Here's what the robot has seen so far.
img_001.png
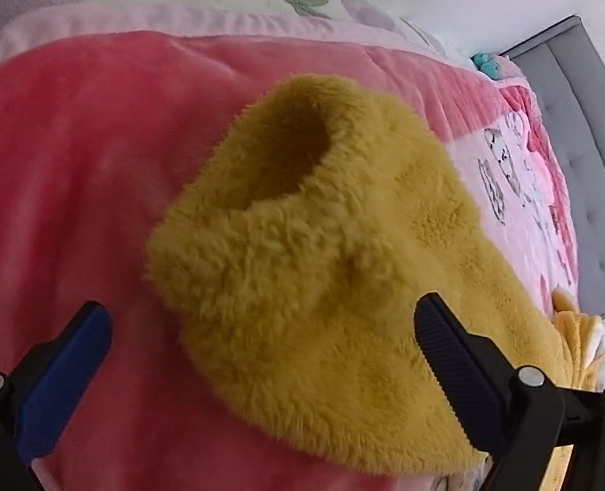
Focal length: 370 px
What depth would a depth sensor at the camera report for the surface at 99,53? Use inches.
5.9
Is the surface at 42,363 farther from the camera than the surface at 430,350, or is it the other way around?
surface at 430,350
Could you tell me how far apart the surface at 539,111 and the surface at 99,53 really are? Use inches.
61.2
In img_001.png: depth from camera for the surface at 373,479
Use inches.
6.1
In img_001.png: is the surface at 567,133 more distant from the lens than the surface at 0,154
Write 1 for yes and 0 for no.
1
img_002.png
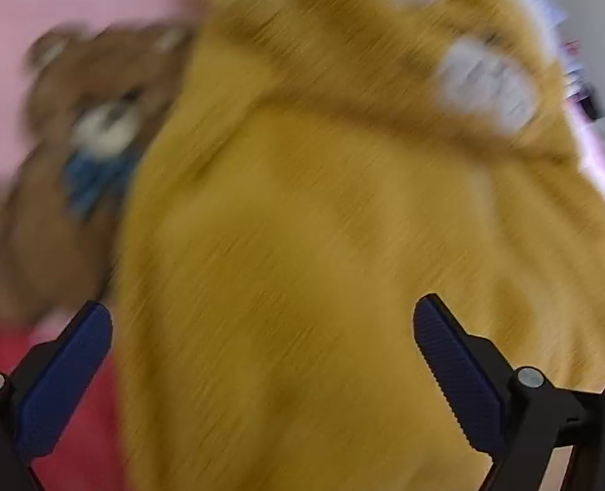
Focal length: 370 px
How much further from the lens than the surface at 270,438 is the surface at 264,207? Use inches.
1.3
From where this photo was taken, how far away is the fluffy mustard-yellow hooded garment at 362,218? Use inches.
8.1
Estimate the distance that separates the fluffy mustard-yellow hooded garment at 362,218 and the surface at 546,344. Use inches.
7.2
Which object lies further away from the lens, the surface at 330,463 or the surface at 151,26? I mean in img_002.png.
surface at 151,26
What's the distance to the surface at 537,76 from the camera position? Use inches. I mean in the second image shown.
9.8
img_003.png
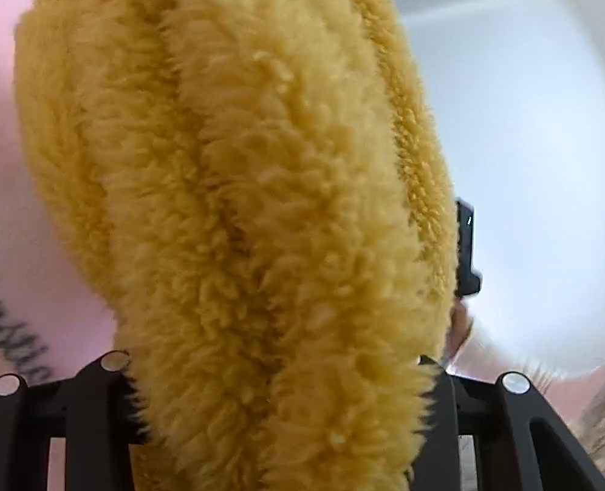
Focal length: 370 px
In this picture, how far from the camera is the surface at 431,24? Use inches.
93.3
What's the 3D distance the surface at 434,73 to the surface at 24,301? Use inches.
108.0
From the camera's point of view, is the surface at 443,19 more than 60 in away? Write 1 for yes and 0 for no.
1
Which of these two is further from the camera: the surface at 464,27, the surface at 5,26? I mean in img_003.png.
surface at 464,27
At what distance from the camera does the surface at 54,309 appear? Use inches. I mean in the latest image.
10.1
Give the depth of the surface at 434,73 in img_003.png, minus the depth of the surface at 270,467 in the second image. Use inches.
87.6
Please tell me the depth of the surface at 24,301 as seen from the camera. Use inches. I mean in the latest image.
8.9
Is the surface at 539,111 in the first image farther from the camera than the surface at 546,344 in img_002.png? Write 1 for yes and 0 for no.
1
